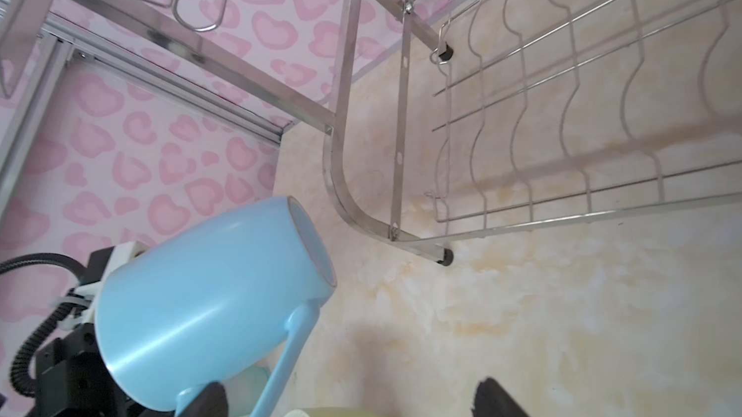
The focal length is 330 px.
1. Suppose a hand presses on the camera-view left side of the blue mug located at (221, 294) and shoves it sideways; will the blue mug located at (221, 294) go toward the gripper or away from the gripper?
Toward the gripper.
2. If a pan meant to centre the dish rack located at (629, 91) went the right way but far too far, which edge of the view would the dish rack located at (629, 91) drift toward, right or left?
Left.
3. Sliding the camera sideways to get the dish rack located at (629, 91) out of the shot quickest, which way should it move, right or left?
Left.
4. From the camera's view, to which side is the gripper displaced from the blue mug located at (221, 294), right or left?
Right.
